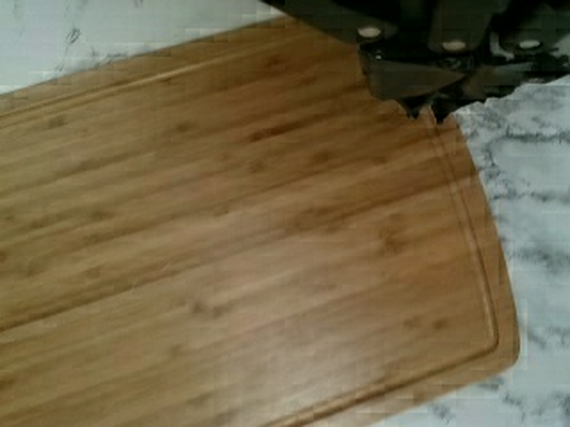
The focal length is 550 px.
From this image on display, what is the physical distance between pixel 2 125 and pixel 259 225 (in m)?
0.19

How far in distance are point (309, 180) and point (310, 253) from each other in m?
0.05

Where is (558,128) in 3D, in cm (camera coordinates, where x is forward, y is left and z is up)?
(42.4, -21.8, 6.8)

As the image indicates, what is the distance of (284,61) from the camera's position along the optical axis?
0.41m

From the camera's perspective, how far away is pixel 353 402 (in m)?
0.37

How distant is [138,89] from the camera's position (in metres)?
0.41

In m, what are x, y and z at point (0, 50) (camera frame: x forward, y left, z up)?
(0.428, 0.211, 0.122)

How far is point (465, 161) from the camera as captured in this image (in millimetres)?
400

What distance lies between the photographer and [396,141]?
401mm

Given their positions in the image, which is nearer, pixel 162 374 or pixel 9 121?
pixel 162 374

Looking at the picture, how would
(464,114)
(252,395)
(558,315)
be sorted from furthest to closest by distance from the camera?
(464,114), (558,315), (252,395)

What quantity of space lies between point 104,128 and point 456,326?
28.5cm

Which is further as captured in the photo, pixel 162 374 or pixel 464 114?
pixel 464 114

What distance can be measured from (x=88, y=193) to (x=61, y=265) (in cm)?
5.2

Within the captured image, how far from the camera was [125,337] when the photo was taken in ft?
1.24

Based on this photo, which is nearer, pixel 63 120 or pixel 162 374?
pixel 162 374

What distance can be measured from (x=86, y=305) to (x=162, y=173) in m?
0.10

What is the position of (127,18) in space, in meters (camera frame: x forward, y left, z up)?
(0.433, 0.120, 0.150)

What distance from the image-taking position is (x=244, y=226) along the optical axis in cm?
38.8

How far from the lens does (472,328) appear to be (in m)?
0.38

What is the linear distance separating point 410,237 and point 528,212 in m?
0.10

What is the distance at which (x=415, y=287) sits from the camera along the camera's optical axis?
38.3 cm

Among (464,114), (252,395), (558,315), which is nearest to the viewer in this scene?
(252,395)
